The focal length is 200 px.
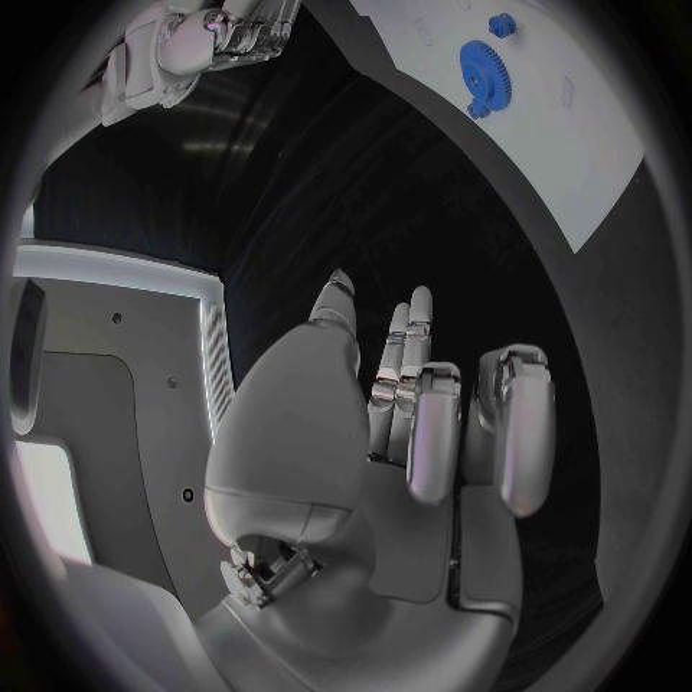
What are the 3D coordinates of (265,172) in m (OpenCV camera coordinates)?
(-0.501, -0.849, 0.953)

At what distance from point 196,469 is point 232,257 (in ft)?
3.649

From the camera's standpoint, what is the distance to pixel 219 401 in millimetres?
944

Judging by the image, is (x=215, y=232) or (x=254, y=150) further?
(x=215, y=232)

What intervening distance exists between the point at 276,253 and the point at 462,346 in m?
0.763

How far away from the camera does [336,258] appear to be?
21.70 inches

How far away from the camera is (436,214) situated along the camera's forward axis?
318 millimetres

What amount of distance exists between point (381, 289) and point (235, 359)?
90.8 cm

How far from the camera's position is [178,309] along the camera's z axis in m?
1.013

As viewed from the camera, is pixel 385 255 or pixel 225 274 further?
pixel 225 274

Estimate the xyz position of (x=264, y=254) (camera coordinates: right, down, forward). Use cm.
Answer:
(-39.5, -34.8, 83.5)

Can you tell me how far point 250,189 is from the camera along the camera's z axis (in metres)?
0.994

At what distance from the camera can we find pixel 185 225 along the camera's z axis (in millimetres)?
984

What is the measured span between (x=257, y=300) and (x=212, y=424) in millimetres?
630

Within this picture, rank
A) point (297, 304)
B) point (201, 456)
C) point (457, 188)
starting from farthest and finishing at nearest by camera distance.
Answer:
point (201, 456), point (297, 304), point (457, 188)

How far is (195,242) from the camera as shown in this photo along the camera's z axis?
3.569 ft

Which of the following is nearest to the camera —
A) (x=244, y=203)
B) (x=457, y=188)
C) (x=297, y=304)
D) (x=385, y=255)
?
(x=457, y=188)

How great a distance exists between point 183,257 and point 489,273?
176.8cm

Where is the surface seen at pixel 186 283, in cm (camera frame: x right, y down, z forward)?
(-116.9, -36.6, 110.4)

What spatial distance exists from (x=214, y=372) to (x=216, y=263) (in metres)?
0.704

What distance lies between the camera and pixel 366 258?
0.480 metres

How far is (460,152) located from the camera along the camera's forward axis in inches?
10.73

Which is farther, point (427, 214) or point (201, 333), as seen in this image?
point (201, 333)
